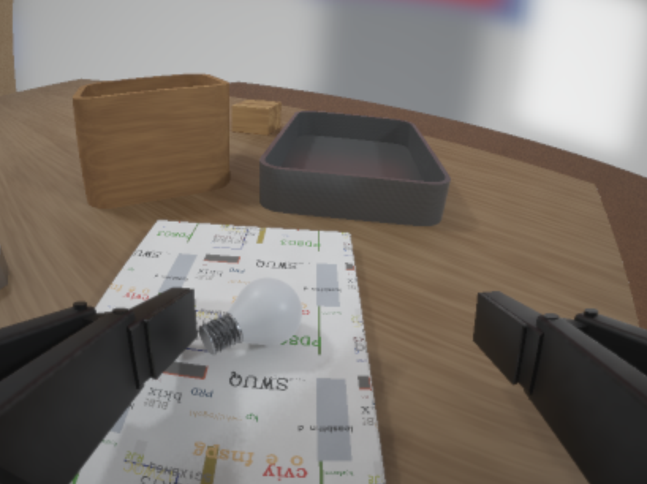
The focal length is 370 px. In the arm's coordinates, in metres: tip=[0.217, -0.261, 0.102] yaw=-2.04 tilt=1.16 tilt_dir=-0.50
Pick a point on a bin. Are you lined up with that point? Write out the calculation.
Bin: pixel (152, 138)
Going straight down, the gripper lands at: (331, 352)
Error right in the image ~ -0.135 m
Error up in the image ~ 0.138 m
Image right, in the arm's axes = (cos(yaw), sin(yaw)) = (cos(-2.04), sin(-2.04)) = (-0.452, -0.892)
Image up, in the arm's axes = (-sin(yaw), cos(yaw)) = (0.892, -0.452)
Move = error right * image right + error up * image up = -0.135 * (-0.452, -0.892) + 0.138 * (0.892, -0.452) = (0.184, 0.058) m
Goal = tip + move = (0.217, -0.261) + (0.184, 0.058) = (0.401, -0.203) m
Length of the move = sqrt(0.184**2 + 0.058**2) = 0.193 m
Lined up (within 0.02 m)? 0.193 >= 0.02, so no
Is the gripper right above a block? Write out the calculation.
Block: pixel (255, 117)
Going straight down, the gripper lands at: (331, 352)
Error right in the image ~ -0.102 m
Error up in the image ~ 0.338 m
Image right, in the arm's axes = (cos(yaw), sin(yaw)) = (cos(-2.04), sin(-2.04)) = (-0.452, -0.892)
Image up, in the arm's axes = (-sin(yaw), cos(yaw)) = (0.892, -0.452)
Move = error right * image right + error up * image up = -0.102 * (-0.452, -0.892) + 0.338 * (0.892, -0.452) = (0.348, -0.062) m
Goal = tip + move = (0.217, -0.261) + (0.348, -0.062) = (0.565, -0.323) m
Length of the move = sqrt(0.348**2 + (-0.062)**2) = 0.353 m
Lined up (within 0.02 m)? 0.353 >= 0.02, so no
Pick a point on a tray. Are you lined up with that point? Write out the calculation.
Tray: pixel (353, 155)
Going straight down, the gripper lands at: (331, 352)
Error right in the image ~ 0.018 m
Error up in the image ~ 0.272 m
Image right, in the arm's axes = (cos(yaw), sin(yaw)) = (cos(-2.04), sin(-2.04)) = (-0.452, -0.892)
Image up, in the arm's axes = (-sin(yaw), cos(yaw)) = (0.892, -0.452)
Move = error right * image right + error up * image up = 0.018 * (-0.452, -0.892) + 0.272 * (0.892, -0.452) = (0.234, -0.139) m
Goal = tip + move = (0.217, -0.261) + (0.234, -0.139) = (0.451, -0.400) m
Length of the move = sqrt(0.234**2 + (-0.139)**2) = 0.272 m
Lined up (within 0.02 m)? 0.272 >= 0.02, so no
